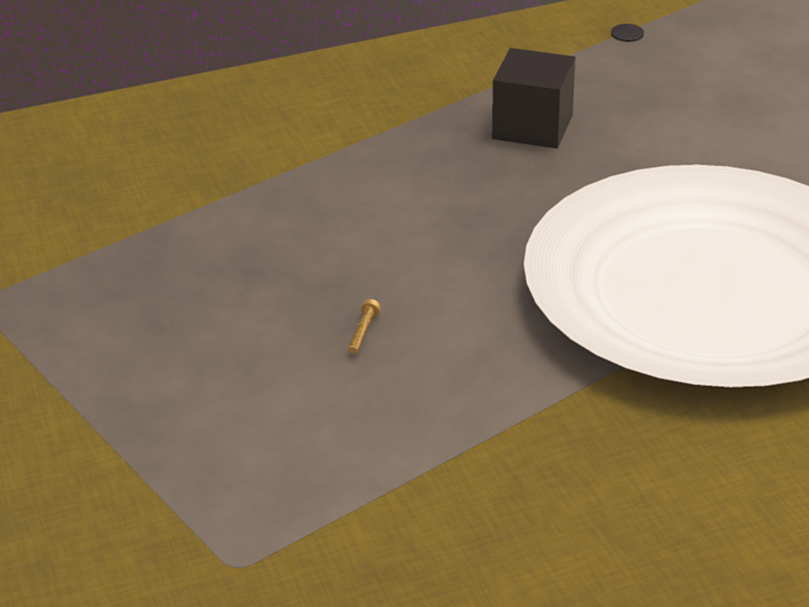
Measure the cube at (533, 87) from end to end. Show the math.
Physical size ≈ 5.4 cm
Edges: (526, 143), (539, 51)
Apparent size = √((539 - 526)² + (143 - 51)²) = 93 px
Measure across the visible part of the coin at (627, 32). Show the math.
Physical size ≈ 2.0 cm
Edges: (611, 32), (643, 32)
Apparent size = 643 - 611 = 32 px
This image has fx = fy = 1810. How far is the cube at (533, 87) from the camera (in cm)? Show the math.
Depth = focal length · physical size / apparent size = 1810 · 5.4 / 93 = 105.1 cm
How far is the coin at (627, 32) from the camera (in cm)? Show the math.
Depth = focal length · physical size / apparent size = 1810 · 2.0 / 32 = 113.1 cm
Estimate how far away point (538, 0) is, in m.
1.511
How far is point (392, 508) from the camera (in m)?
0.794
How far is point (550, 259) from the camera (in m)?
0.917
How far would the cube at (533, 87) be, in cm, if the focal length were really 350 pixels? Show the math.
Depth = focal length · physical size / apparent size = 350 · 5.4 / 93 = 20.3 cm
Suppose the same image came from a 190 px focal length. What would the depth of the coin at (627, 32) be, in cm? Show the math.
Depth = focal length · physical size / apparent size = 190 · 2.0 / 32 = 11.9 cm
